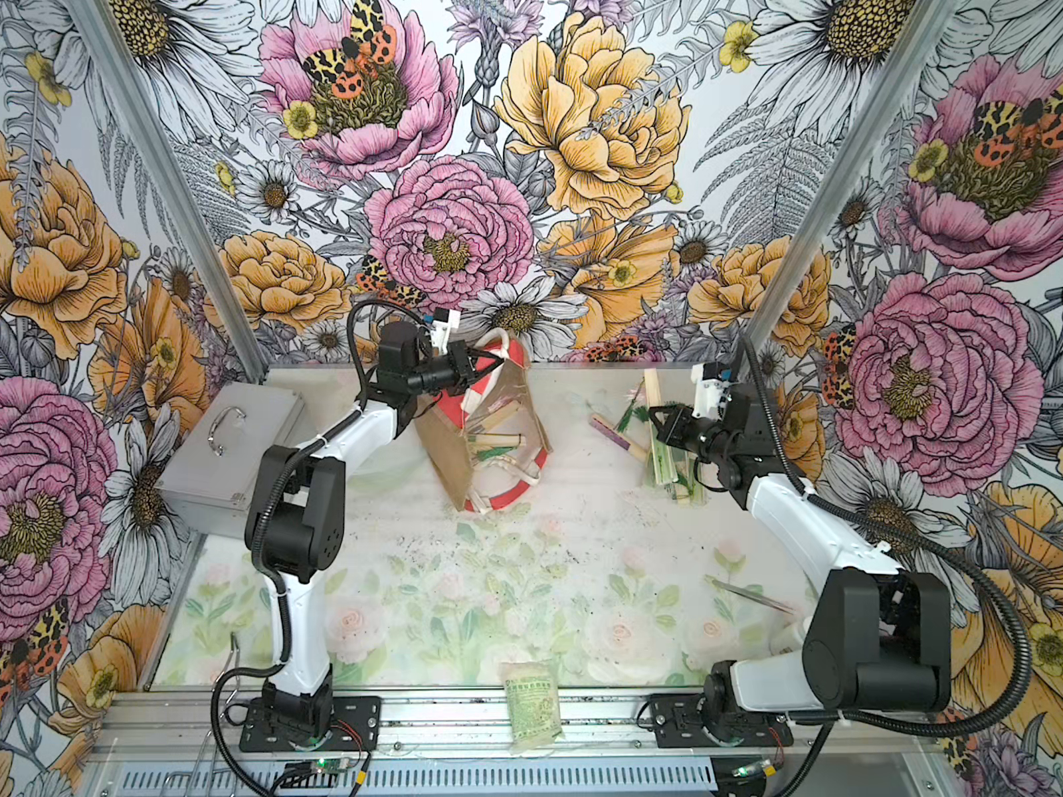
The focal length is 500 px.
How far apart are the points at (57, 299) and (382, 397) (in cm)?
44.7
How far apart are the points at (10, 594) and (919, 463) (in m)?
1.260
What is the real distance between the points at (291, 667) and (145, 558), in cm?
41.4
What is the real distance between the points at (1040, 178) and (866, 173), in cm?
29.8
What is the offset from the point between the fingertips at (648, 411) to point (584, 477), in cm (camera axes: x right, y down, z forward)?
-8.0, 13.7, 16.0
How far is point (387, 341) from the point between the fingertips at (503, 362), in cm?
22.6
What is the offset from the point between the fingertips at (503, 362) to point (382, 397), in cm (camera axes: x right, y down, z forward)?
-18.6, 6.6, -13.2
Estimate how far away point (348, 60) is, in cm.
78.8
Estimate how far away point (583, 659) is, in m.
0.814
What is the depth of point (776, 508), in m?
0.579
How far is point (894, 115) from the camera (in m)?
0.809
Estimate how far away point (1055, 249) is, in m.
0.592
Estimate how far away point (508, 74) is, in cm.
80.7
